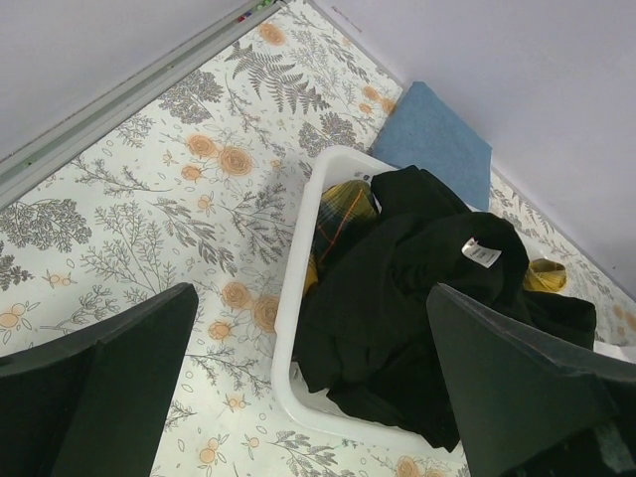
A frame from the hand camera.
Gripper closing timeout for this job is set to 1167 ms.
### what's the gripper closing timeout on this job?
The gripper closing timeout is 1167 ms.

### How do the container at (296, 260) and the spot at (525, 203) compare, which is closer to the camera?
container at (296, 260)

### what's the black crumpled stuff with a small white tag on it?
Black fabric or clothing

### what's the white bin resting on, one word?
Tablecloth

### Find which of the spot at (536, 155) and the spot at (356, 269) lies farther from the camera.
spot at (536, 155)

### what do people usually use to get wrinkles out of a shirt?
An iron or steamer

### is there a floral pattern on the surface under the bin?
Yes, there is

